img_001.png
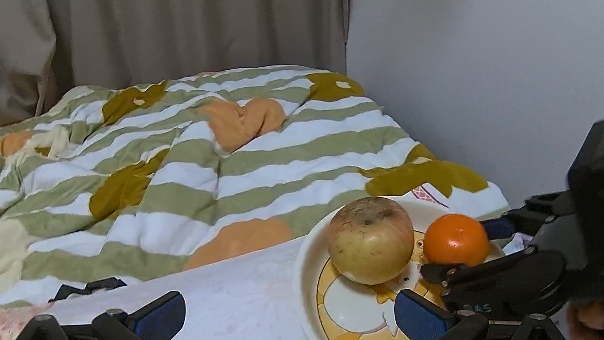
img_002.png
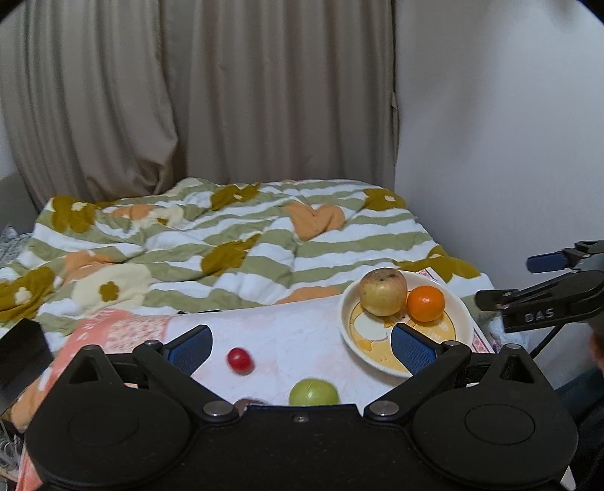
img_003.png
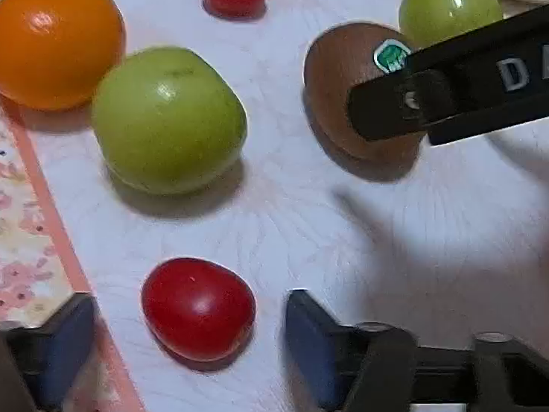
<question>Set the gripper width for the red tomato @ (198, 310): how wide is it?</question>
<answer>The red tomato @ (198, 310) is approximately 3.5 centimetres in width.</answer>
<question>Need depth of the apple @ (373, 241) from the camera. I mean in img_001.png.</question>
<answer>In camera coordinates, the apple @ (373, 241) has a depth of 23.7 centimetres.</answer>
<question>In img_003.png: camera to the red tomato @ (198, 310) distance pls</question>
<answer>The distance from the camera to the red tomato @ (198, 310) is 15.6 centimetres.</answer>
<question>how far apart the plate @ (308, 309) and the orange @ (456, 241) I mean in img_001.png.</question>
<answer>Taking depth into account, the plate @ (308, 309) and the orange @ (456, 241) are 12.8 centimetres apart.</answer>
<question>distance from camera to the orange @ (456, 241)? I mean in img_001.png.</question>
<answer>The orange @ (456, 241) appears at a camera distance of 23.9 centimetres.</answer>
